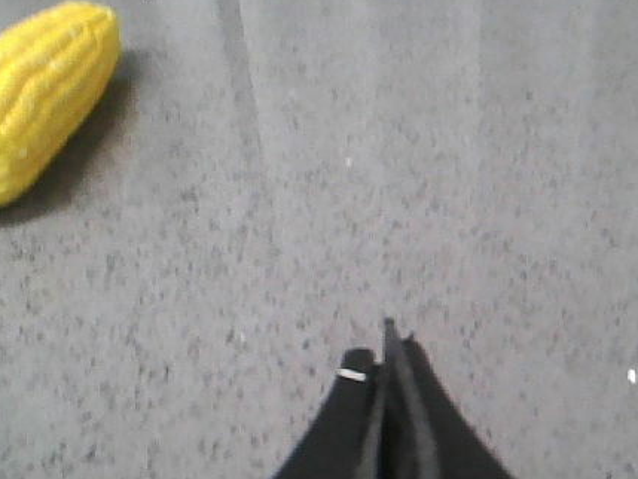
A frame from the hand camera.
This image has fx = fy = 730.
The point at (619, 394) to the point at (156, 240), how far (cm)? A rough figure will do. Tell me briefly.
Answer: Looks like 16 centimetres.
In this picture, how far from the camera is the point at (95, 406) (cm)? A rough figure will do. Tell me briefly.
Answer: Somewhere near 21 centimetres.
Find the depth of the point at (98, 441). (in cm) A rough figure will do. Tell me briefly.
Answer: 20 centimetres or so.
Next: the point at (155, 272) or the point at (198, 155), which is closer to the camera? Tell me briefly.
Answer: The point at (155, 272).
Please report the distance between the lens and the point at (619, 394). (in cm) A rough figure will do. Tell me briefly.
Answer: Around 19 centimetres.
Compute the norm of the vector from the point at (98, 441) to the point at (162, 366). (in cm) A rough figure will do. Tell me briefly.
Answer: Close to 3 centimetres.
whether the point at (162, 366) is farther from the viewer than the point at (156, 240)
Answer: Nope
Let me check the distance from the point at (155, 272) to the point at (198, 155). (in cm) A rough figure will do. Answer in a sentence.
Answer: They're about 8 centimetres apart.
